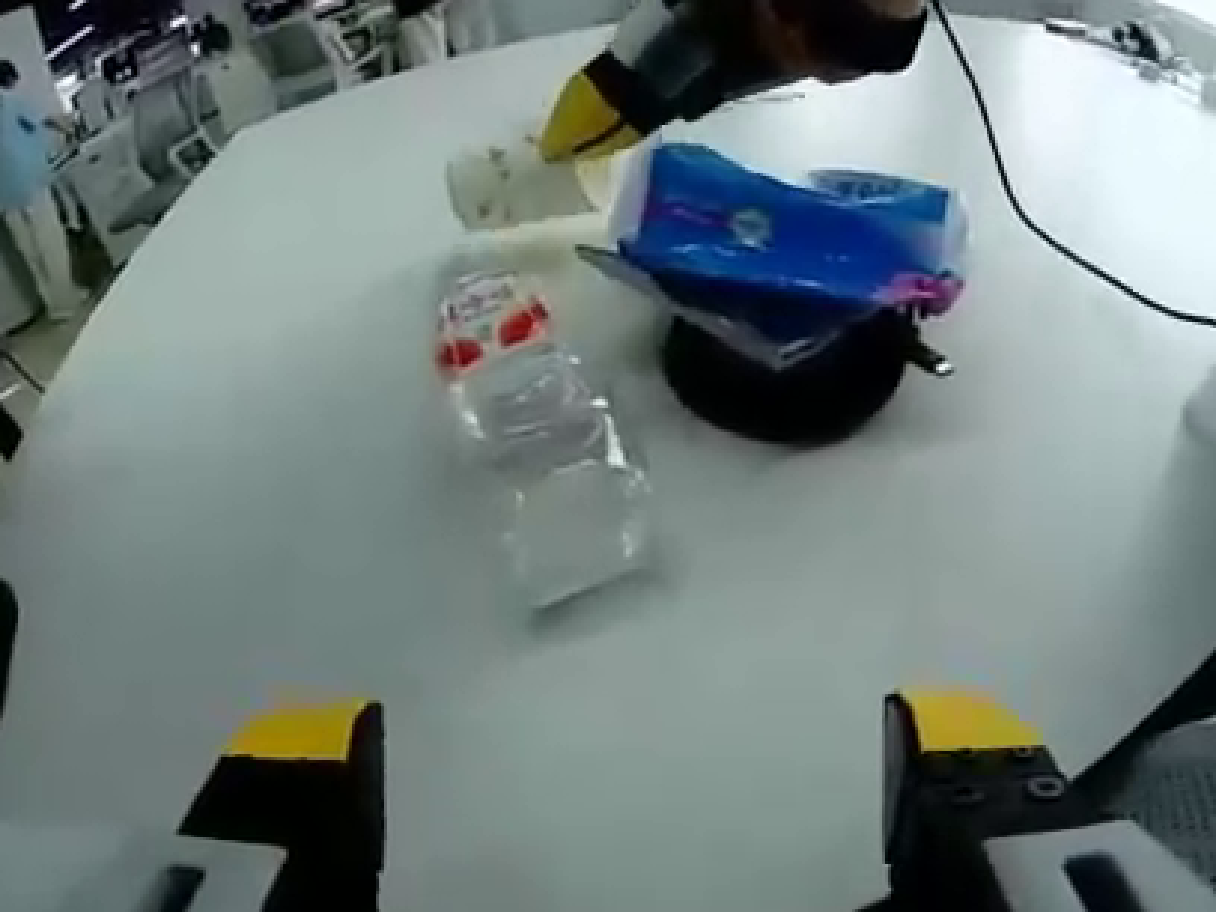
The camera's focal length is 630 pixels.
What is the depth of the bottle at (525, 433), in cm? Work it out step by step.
True span ≈ 4.6 cm
Endpoints: (472, 453), (607, 403)
Span in the image = √((607 − 472)² + (453 − 403)²) = 144 px
Depth = focal length × true span ÷ span in the image = 630 × 4.6 ÷ 144 = 20.1 cm
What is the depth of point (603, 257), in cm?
24.0
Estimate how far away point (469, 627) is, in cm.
19.6
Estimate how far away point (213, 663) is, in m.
0.189
